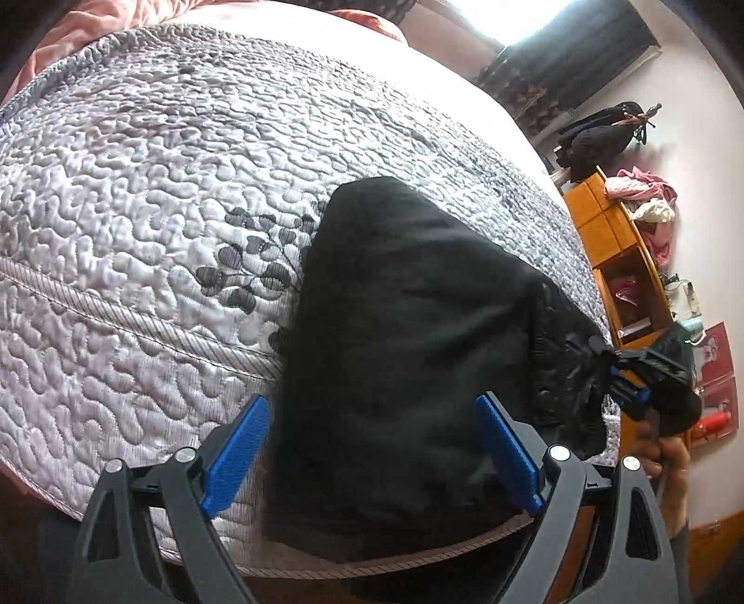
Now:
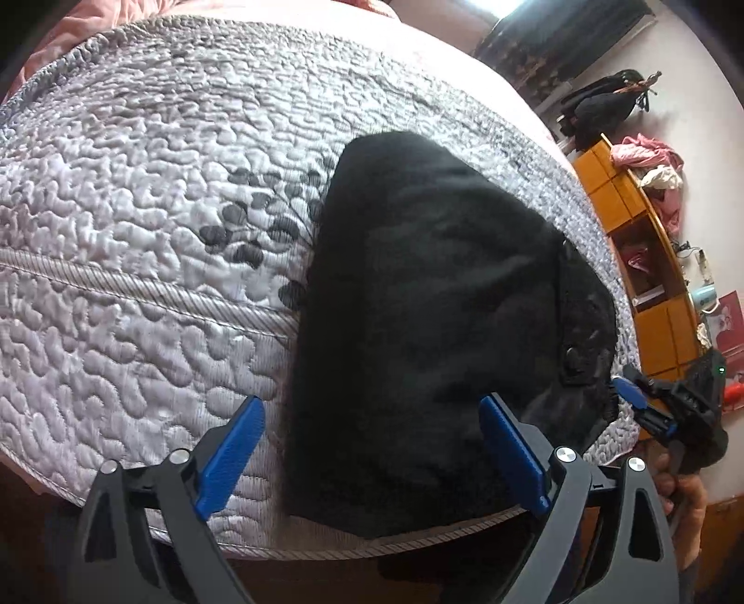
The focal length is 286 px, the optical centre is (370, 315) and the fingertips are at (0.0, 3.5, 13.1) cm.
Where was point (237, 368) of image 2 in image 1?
[228, 406]
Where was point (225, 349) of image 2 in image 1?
[218, 388]
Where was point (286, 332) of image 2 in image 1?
[274, 376]
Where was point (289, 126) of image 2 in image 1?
[287, 164]
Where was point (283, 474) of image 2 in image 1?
[266, 502]
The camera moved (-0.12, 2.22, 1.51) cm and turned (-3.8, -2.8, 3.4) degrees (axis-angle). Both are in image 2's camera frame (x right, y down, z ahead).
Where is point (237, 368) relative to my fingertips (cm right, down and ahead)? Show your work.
Same point in image 1: (228, 406)
Lens distortion: too large to triangulate
Depth by eye ≈ 16.1 cm
Right of the camera ≈ -8.2 cm
Down from the camera ≈ 3.2 cm
From the fingertips = (right, down, depth) − fingertips = (-8.2, 3.2, 16.1) − (0.0, 3.5, 13.1) = (-8.2, -0.3, 3.0) cm
Would closing now pinch that exact spot? no
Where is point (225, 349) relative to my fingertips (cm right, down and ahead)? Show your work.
Same point in image 1: (218, 388)
Lens distortion: too large to triangulate
Depth by eye ≈ 16.1 cm
Right of the camera ≈ -9.0 cm
Down from the camera ≈ 2.1 cm
From the fingertips = (right, down, depth) − fingertips = (-9.0, 2.1, 16.1) − (0.0, 3.5, 13.1) = (-9.0, -1.4, 3.0) cm
Would closing now pinch that exact spot? no
